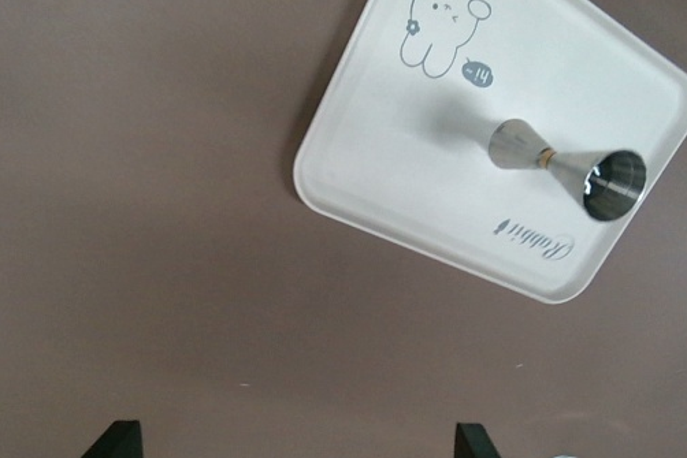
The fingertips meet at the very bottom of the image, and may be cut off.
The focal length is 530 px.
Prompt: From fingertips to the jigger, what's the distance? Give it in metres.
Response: 0.267 m.

